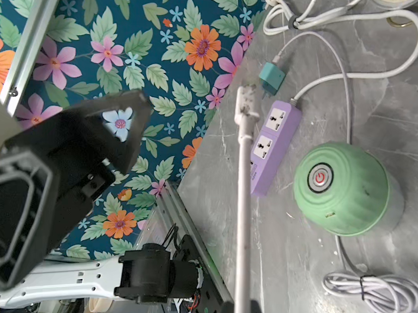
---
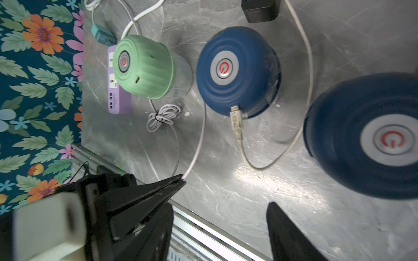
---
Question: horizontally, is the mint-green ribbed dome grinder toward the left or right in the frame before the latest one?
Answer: Right

